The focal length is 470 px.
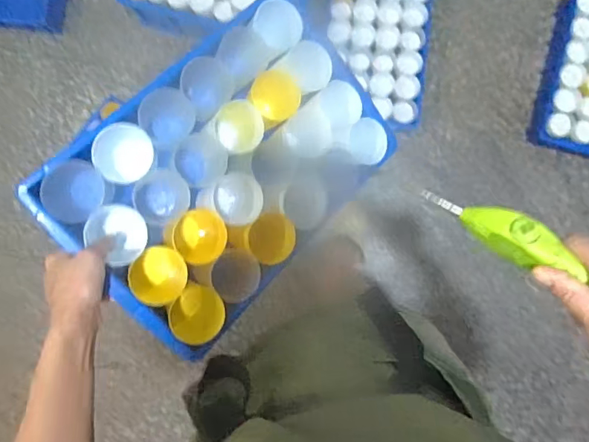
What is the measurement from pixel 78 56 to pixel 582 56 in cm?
132.1

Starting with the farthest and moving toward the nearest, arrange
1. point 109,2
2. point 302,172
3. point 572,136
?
point 109,2 → point 572,136 → point 302,172

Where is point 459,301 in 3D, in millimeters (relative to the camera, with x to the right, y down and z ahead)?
(433, 211, 1276)

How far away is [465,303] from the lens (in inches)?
50.10

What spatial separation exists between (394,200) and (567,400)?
645mm

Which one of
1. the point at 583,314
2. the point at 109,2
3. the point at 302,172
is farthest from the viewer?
the point at 109,2

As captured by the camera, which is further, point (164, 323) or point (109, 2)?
point (109, 2)

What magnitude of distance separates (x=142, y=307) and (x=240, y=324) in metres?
0.759

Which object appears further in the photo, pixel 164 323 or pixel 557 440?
pixel 557 440

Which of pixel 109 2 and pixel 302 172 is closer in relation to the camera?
pixel 302 172

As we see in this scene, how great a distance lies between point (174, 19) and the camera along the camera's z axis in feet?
3.728

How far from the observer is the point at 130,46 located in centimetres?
129.8

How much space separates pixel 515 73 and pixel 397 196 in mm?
445

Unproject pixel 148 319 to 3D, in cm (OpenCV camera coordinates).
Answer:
(-16.2, 10.8, 51.3)

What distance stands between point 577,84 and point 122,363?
4.482ft

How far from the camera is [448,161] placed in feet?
4.189

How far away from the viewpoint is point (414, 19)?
1.169 metres

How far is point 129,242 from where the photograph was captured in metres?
0.596

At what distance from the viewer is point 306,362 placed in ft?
1.773

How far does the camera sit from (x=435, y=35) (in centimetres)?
125.8

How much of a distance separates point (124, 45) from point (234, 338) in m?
0.877

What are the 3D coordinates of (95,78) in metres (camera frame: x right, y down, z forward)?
(-0.573, -0.408, 1.296)

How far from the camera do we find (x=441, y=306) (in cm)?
129.3
